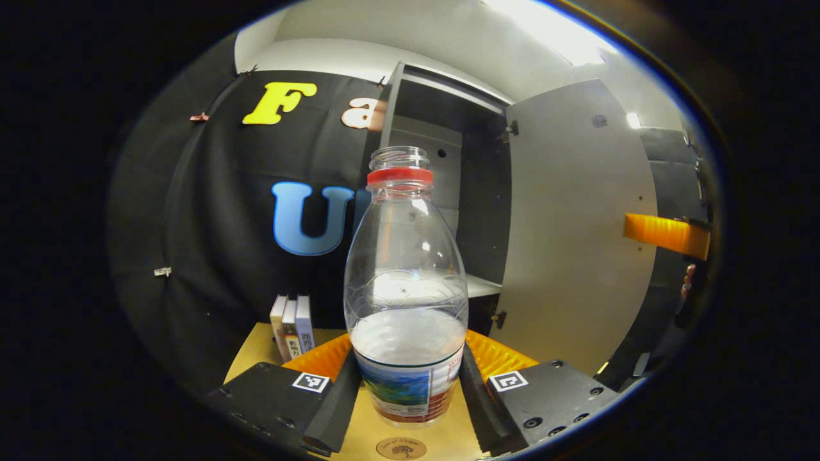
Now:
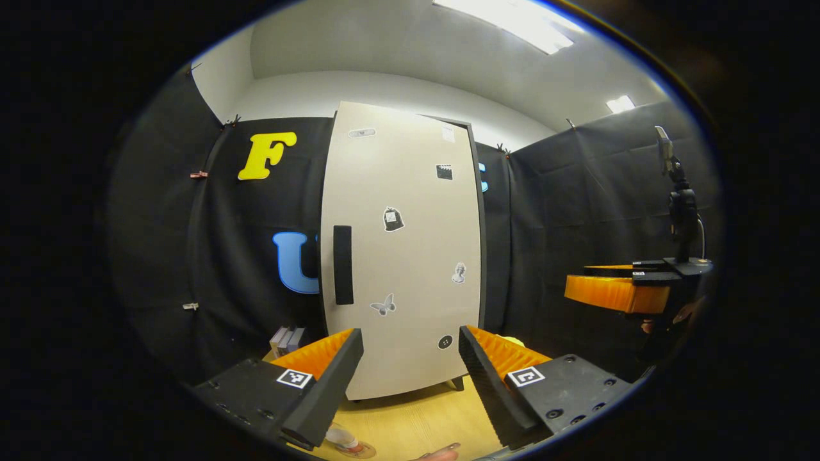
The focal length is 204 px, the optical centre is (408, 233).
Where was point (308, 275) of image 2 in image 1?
[309, 233]
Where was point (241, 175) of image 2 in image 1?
[246, 119]
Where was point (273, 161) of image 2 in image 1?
[286, 108]
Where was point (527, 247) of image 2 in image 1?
hidden
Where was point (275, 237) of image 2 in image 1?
[275, 187]
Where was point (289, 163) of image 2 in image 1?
[303, 112]
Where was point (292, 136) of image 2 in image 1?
[312, 87]
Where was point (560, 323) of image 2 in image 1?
hidden
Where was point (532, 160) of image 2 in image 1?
hidden
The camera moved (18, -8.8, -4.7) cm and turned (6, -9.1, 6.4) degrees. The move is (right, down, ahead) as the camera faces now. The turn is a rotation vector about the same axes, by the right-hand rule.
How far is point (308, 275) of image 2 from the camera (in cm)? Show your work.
In image 1: (309, 233)
Lens distortion: too large to triangulate
Estimated depth ≈ 78.5 cm
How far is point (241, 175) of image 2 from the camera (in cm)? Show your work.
In image 1: (246, 119)
Lens distortion: too large to triangulate
Estimated depth ≈ 71.9 cm
